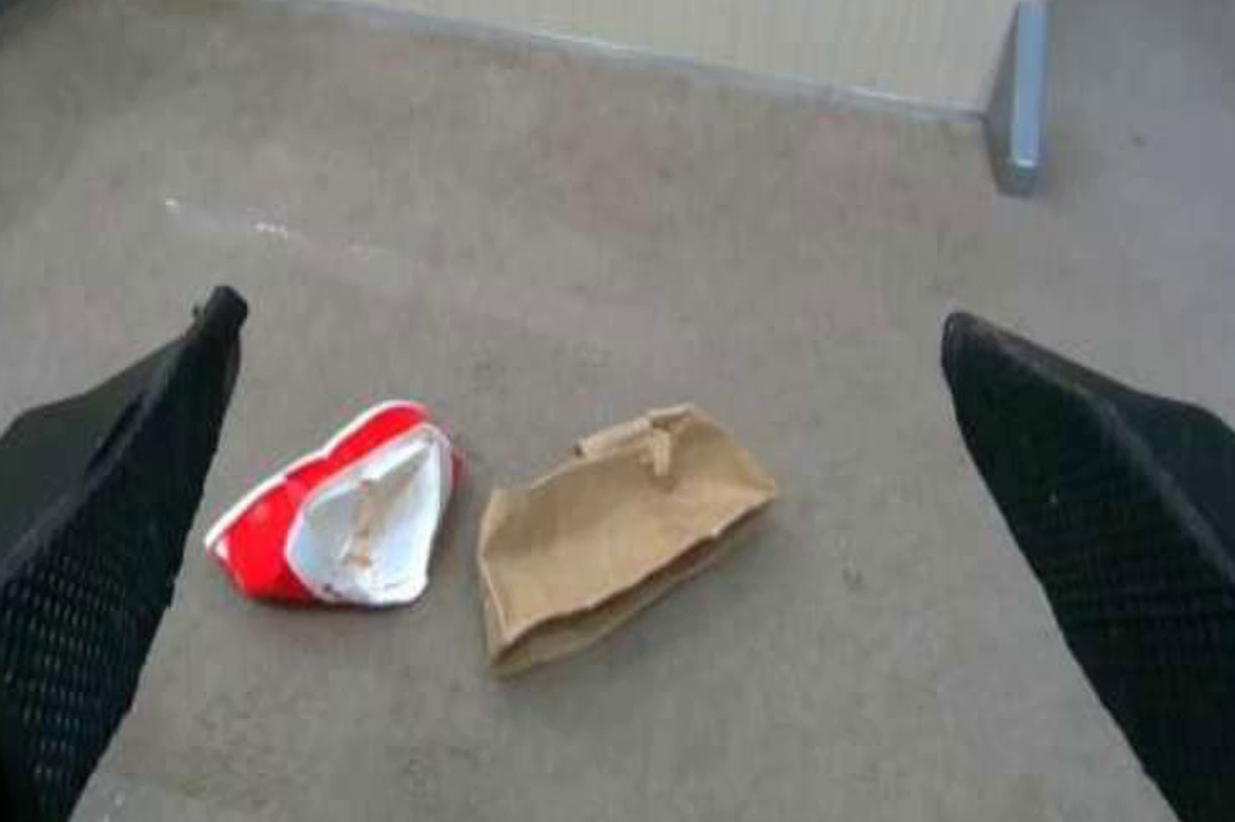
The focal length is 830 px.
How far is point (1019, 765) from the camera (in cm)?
46.9
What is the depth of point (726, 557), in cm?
55.8
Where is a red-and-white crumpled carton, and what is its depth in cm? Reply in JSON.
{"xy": [339, 525], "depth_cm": 49.8}
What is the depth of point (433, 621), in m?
0.51
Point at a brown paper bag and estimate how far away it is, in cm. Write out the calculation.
Location: (606, 530)
Edge pixels: (483, 601), (747, 449)
Size in the image = sqrt((747 - 483)^2 + (601 - 449)^2) = 305 px
True size: about 19.2 cm
Distance = focal length * true size / size in the image = 830 * 19.2 / 305 = 52.2 cm
